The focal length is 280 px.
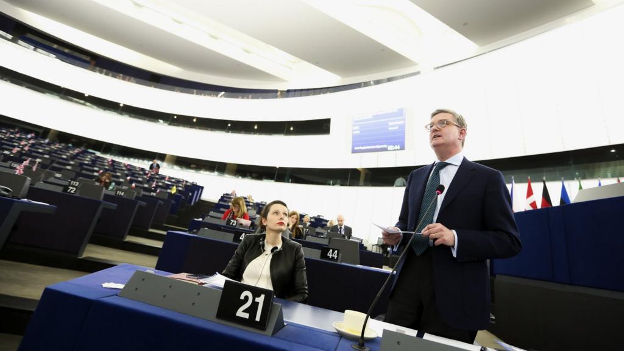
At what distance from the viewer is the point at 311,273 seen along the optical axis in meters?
2.67

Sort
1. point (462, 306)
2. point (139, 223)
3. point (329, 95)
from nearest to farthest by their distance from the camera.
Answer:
point (462, 306) < point (139, 223) < point (329, 95)

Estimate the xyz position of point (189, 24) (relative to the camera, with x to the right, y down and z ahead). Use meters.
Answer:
(-5.71, -7.01, 12.80)

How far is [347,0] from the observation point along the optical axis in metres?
9.27

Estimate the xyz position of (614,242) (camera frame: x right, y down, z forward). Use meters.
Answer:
(2.13, 0.47, 1.94)

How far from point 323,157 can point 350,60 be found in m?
4.30

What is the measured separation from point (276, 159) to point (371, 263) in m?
10.1

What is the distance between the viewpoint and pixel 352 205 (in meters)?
10.9

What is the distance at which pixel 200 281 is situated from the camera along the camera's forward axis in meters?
1.03

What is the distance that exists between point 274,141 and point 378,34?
6942 millimetres

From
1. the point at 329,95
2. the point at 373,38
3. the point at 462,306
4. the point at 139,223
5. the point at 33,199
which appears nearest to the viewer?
the point at 462,306

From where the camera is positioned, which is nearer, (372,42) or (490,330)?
(490,330)

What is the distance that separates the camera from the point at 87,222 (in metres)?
3.26

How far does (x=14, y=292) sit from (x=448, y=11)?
10.0 m

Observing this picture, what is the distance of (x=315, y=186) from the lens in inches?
481

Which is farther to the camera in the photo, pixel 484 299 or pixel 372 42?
pixel 372 42

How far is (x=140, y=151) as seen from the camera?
1512cm

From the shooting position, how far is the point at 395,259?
21.0 ft

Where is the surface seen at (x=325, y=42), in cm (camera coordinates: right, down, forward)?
(51, -516, 1073)

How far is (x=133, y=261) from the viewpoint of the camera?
12.1 feet

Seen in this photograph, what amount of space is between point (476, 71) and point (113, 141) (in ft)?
56.1

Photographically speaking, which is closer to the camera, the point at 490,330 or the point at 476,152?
the point at 490,330

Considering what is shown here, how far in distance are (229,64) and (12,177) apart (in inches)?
534
